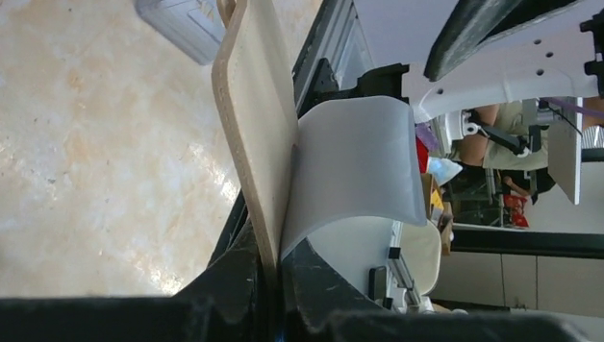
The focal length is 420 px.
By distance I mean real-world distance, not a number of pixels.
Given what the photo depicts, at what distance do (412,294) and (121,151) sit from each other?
0.930 meters

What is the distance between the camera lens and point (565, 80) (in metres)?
0.433

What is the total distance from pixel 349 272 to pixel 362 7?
0.509 metres

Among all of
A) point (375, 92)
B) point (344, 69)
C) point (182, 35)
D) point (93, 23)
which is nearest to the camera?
point (93, 23)

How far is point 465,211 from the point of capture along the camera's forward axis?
244.06 inches

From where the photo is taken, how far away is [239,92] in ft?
0.284

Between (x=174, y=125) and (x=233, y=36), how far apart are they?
0.971ft

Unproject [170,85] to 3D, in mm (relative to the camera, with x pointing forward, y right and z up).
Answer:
(366, -118, 76)

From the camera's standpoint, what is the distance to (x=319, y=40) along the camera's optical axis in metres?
0.669

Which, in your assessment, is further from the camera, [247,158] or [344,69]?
[344,69]

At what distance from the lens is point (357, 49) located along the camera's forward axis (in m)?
0.828

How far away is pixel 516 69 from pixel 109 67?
407mm

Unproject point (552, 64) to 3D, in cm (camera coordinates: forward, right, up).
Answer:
(43.7, 25.4, 10.8)

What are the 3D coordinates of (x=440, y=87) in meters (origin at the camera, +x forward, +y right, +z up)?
(0.508, 0.164, 0.099)

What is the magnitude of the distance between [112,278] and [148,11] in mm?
214

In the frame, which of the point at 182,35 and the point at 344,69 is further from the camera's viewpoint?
the point at 344,69

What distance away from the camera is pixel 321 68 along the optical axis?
2.136 feet

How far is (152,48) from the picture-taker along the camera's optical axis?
13.70 inches

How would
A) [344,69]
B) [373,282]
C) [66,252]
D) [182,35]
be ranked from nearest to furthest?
[66,252], [182,35], [344,69], [373,282]

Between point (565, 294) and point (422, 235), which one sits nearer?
point (422, 235)

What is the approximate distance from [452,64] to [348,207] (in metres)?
0.071

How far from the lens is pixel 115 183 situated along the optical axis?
0.309 meters

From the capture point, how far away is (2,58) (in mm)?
237
